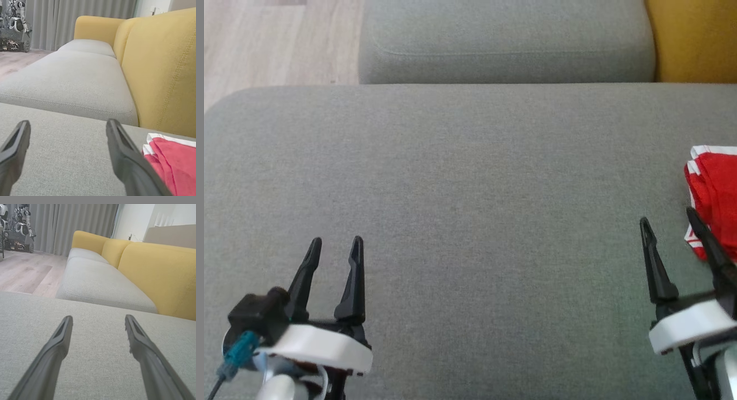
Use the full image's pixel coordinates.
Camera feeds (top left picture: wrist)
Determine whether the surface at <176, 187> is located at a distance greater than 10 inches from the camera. No
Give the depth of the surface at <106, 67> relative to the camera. 44.2 inches
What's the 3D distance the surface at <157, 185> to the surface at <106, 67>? 42.3 inches
